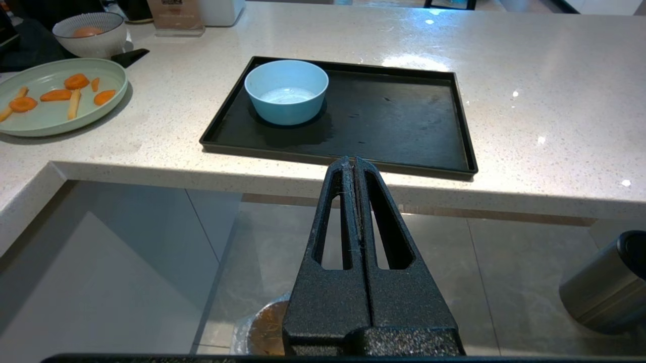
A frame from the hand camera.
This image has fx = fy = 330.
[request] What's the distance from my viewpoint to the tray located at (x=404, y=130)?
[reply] Around 47.6 cm.
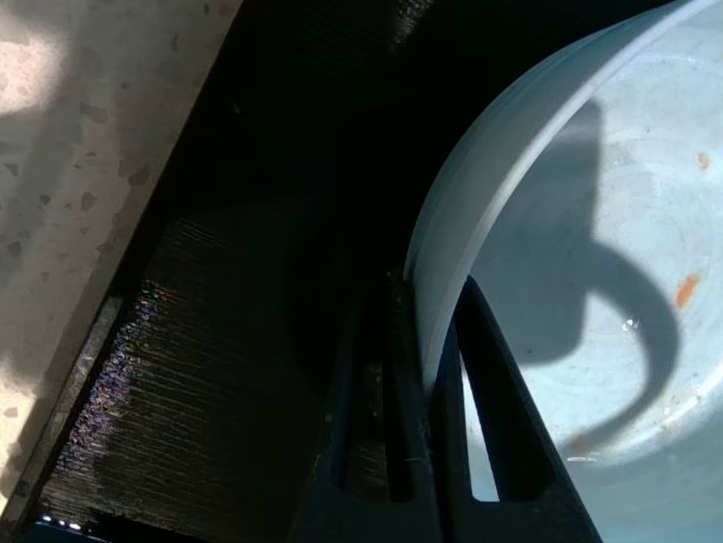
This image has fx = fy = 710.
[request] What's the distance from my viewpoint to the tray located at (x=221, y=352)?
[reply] Around 14.8 cm.
